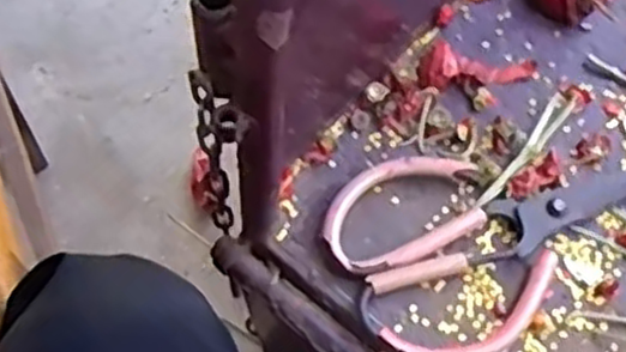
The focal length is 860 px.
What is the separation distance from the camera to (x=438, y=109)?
47.6 centimetres

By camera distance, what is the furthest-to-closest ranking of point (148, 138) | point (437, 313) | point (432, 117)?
point (148, 138) > point (432, 117) > point (437, 313)

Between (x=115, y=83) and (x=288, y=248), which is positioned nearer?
(x=288, y=248)

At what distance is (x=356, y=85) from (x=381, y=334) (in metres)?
0.143

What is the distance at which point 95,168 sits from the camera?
93.1 centimetres

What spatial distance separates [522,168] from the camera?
1.502 feet

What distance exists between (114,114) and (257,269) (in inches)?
22.35

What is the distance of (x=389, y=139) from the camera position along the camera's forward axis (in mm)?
473

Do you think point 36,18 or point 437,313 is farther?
point 36,18

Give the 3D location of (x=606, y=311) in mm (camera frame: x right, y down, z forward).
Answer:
(143, 67, 431)

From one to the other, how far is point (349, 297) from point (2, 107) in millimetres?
406

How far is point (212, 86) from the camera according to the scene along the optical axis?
344 mm

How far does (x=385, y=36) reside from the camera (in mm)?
495

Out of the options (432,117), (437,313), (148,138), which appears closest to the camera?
(437,313)

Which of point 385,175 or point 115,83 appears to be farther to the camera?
point 115,83

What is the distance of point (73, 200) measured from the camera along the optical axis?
3.017 ft

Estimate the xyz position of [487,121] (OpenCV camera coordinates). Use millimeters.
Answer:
(95, -30, 478)

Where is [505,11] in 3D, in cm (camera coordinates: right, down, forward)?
(11.5, -9.8, 52.1)

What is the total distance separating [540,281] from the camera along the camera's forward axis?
0.426 metres

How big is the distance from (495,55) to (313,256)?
0.165m

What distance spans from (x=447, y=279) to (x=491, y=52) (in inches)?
5.80

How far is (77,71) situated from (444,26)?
1.961 feet

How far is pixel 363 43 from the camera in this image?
0.491 m
